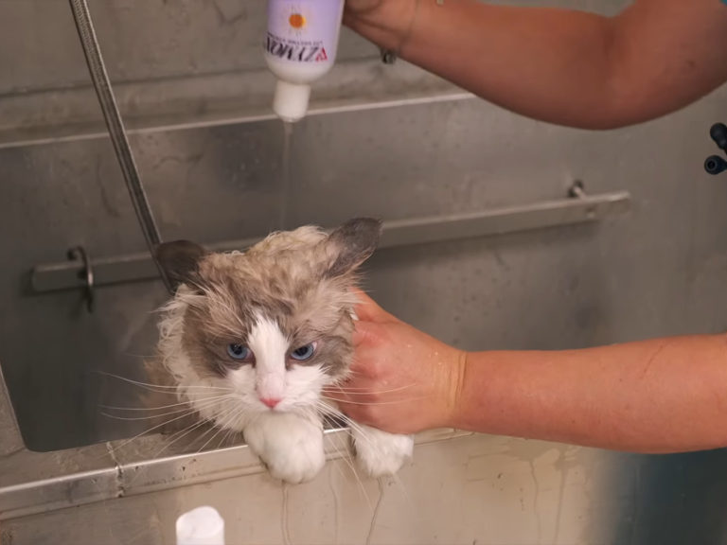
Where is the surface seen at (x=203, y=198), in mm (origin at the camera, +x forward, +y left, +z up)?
(1747, 265, 122)

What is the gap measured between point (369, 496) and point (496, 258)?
914mm

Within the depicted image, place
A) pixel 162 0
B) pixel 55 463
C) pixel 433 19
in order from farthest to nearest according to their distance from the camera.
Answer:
pixel 162 0 > pixel 433 19 > pixel 55 463

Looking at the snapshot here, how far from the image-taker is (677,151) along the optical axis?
6.43 feet

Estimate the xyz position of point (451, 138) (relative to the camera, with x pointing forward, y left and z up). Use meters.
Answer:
(1.87, -0.15, 0.23)

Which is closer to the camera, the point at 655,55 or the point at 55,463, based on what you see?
the point at 55,463

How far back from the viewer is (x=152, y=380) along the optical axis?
1.27m

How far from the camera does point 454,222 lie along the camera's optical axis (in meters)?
1.85

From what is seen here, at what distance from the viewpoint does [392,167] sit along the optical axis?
1.85 meters

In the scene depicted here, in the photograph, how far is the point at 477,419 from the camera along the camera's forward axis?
101 cm

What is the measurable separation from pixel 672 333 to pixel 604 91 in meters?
0.75

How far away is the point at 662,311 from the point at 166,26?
105 centimetres

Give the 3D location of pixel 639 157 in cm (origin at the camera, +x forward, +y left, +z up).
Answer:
(195, -50, 21)

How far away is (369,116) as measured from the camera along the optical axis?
180cm

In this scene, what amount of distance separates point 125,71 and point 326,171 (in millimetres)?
368

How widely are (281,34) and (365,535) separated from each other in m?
0.53

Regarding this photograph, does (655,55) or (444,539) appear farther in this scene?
(655,55)

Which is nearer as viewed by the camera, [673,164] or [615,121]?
[615,121]

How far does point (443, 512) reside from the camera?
1.12 meters

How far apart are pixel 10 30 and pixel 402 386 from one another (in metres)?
0.98

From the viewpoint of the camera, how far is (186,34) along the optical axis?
1.73 metres

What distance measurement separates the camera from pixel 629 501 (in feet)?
3.90

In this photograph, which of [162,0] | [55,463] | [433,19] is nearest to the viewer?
[55,463]
